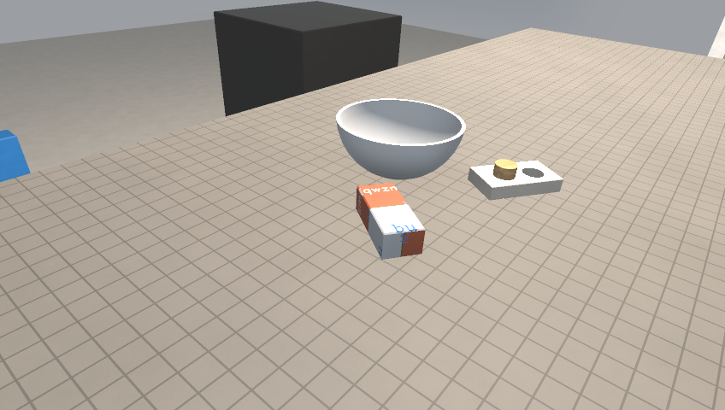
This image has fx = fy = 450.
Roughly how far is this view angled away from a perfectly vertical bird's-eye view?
Roughly 59°.
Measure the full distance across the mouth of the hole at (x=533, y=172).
Roughly 0.7 inches.
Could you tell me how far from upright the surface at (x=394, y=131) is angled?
Roughly 35°.
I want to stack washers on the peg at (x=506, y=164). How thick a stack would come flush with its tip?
Roughly 0.4 inches.
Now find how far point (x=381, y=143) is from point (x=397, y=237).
Roughly 3.1 inches.
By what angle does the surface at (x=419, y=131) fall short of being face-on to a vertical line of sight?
Roughly 58°.
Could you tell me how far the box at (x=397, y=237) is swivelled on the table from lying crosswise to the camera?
Roughly 74°.
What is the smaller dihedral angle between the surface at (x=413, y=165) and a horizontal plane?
Roughly 65°.
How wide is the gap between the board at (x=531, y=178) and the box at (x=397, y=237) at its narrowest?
Roughly 2.9 inches.
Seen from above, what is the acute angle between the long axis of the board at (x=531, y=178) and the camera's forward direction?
Roughly 71°.
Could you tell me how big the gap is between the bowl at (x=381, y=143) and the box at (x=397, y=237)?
Roughly 0.7 inches.
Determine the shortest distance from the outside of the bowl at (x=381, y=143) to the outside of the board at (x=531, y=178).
Roughly 0.7 inches.
